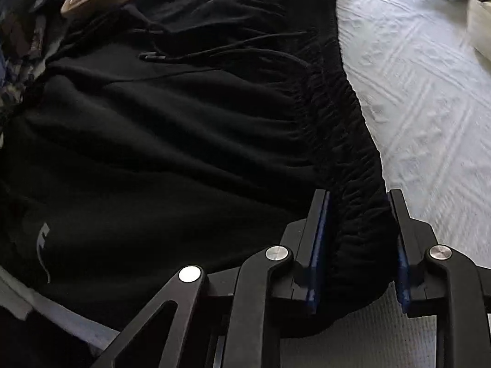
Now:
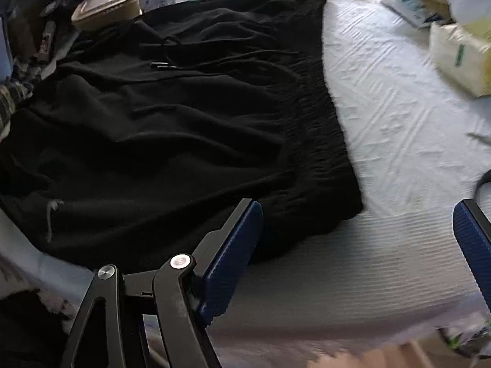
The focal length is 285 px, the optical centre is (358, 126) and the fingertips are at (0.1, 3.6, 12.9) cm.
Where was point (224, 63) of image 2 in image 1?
[220, 52]
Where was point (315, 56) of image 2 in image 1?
[326, 34]
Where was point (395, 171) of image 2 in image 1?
[436, 196]
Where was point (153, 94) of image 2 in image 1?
[144, 97]
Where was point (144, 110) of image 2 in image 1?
[136, 116]
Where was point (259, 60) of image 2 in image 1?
[263, 48]
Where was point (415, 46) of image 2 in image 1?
[448, 23]
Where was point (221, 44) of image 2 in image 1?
[218, 27]
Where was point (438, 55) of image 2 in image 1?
[477, 36]
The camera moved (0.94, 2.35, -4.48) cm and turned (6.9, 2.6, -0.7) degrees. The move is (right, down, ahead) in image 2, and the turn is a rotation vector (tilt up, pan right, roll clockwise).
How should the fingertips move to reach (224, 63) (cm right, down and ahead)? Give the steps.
Same point in image 1: (220, 52)
Lens distortion: too large to triangulate
Depth ≈ 23.3 cm
Right of the camera ≈ -12.1 cm
Down from the camera ≈ -5.7 cm
From the fingertips = (right, down, depth) − fingertips = (-12.1, -5.7, 23.3) − (0.1, 3.6, 12.9) = (-12.2, -9.3, 10.4) cm
If I closed now, would that point be between the fingertips? no
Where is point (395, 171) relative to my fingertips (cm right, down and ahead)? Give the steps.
Same point in image 1: (436, 196)
Lens distortion: small
Corrected for the turn = (436, 196) rotated by (-6.9, -2.6, 0.7) degrees = (424, 234)
Disparity in y = 234 − 171 = 63 px
Pixels from centre = 234 − 126 = 108 px
Depth = (focal length × move down − pixels from centre × move ahead) ÷ disparity = (285 × 2.35 − 108 × (-4.48)) ÷ 63 = (669.75 − (-483.84)) ÷ 63 = 1153.59 ÷ 63 = 18.3 cm
Right of the camera = (x − centre x) × depth ÷ focal length = (395 − 358) × 18.3 ÷ 285 = 2.4 cm
Down from the camera = (y − centre y) × depth ÷ focal length = (171 − 126) × 18.3 ÷ 285 = 2.9 cm
From the fingertips = (right, down, depth) − fingertips = (2.4, 2.9, 18.3) − (0.1, 3.6, 12.9) = (2.3, -0.7, 5.4) cm
If I closed now, would that point be between the fingertips? no
